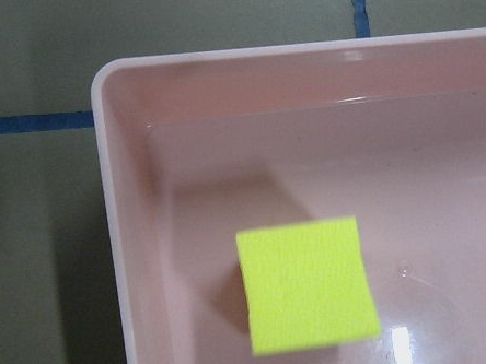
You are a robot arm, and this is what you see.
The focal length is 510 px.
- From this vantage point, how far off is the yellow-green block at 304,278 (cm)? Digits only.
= 25.7
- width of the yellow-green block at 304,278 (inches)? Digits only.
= 2.4
